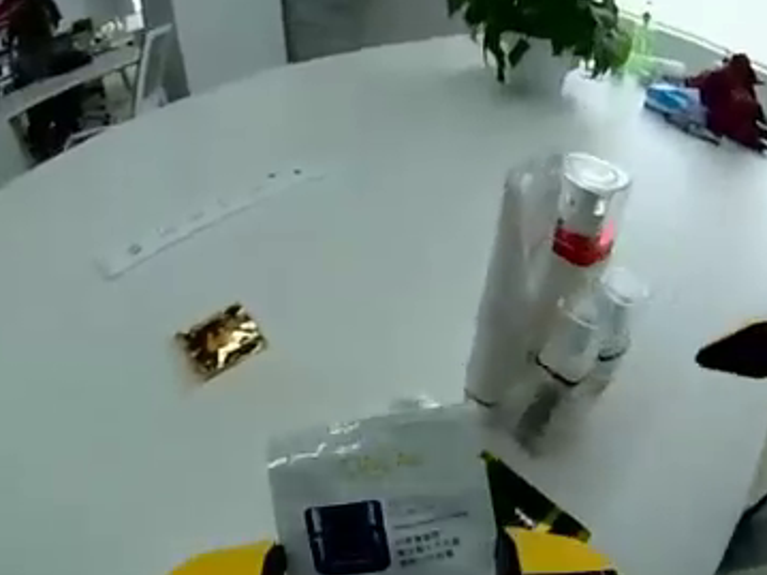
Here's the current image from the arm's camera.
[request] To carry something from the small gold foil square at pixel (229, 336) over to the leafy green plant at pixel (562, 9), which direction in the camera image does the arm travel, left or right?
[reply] right
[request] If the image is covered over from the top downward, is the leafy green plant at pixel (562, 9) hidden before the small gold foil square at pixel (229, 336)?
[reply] yes
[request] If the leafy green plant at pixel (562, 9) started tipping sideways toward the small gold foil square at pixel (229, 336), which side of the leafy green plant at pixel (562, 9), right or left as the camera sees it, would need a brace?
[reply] left
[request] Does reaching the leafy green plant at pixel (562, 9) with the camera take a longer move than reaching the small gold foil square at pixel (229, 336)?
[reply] yes
